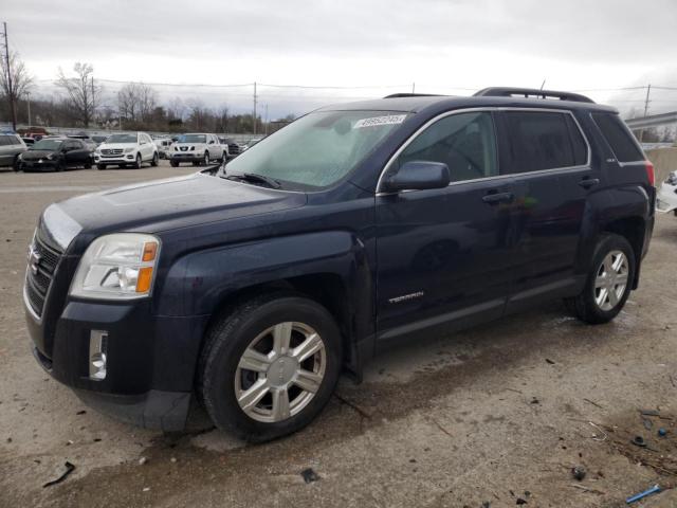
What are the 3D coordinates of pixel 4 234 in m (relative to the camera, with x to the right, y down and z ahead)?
(-4.83, -0.28, 8.01)

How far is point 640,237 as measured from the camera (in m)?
4.79

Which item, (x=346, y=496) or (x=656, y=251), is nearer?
(x=346, y=496)

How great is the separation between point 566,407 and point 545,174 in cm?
161

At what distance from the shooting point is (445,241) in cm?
335

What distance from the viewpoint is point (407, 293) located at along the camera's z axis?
10.7 feet

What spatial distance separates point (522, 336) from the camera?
4.47m

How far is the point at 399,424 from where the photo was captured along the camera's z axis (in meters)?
3.10

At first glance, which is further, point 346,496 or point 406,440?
point 406,440

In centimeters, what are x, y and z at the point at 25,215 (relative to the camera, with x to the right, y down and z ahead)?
(-553, -68, 980)

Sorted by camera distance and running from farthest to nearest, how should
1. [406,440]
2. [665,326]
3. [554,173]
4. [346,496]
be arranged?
[665,326]
[554,173]
[406,440]
[346,496]

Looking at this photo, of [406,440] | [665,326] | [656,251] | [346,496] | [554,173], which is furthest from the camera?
[656,251]

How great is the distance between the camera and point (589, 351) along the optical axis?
4.17 meters

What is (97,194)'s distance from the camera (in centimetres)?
338

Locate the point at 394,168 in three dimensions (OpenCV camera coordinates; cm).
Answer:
(32, -49, 319)

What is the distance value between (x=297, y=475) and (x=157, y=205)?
1.53 m

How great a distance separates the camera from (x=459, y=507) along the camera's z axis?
7.97 ft

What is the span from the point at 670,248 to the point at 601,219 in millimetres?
4690

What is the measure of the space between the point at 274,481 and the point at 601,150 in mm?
3509

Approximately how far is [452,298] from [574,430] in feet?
3.30

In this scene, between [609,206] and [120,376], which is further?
[609,206]

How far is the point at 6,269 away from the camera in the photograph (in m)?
6.07

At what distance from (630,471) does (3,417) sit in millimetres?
3334
